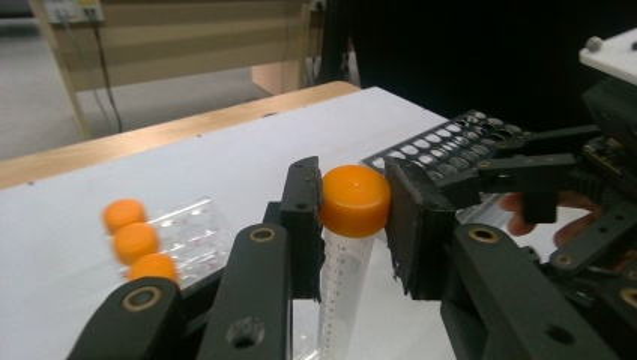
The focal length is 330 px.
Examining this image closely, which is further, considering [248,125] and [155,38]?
[155,38]

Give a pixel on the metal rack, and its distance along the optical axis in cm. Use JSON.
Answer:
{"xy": [451, 147], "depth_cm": 36.5}

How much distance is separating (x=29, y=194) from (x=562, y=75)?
3.775 feet

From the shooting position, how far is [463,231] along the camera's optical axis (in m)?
0.072

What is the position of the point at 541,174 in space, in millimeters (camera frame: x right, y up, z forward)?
(127, 3, 185)

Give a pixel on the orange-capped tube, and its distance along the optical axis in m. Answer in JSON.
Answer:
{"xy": [353, 201], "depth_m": 0.099}

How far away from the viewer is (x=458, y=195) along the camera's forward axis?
0.200 metres

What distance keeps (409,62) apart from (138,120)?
1477mm

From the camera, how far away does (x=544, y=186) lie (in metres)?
0.187

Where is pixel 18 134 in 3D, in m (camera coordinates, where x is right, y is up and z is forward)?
(-1.534, 0.236, 1.659)

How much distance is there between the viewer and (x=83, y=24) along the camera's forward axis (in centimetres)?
122.3

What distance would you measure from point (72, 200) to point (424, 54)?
4.024 ft

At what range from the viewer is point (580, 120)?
88.4 centimetres

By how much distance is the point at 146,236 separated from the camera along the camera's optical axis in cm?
16.6

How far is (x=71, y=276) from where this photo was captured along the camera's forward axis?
27.7cm

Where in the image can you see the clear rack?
(191, 231)

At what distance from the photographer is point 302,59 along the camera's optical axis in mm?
1863

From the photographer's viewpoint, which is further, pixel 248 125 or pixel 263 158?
pixel 248 125

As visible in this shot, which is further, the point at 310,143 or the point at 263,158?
the point at 310,143

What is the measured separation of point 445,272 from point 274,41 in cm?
184.0
